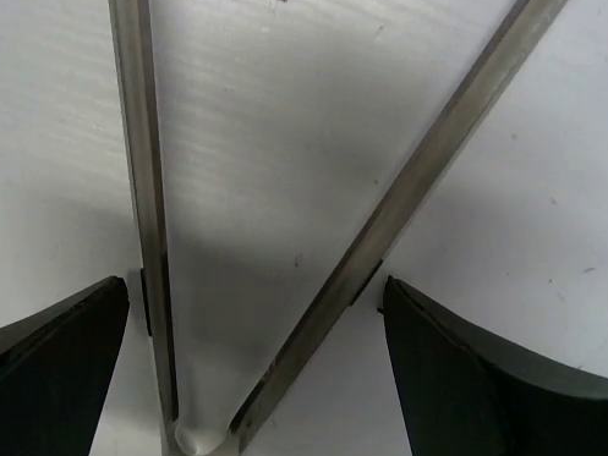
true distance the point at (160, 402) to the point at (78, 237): 67 mm
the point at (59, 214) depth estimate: 140 mm
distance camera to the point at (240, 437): 173 mm
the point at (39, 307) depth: 151 mm
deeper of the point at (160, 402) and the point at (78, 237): The point at (160, 402)
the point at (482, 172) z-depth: 138 mm
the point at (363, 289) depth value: 151 mm
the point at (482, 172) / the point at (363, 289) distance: 49 mm
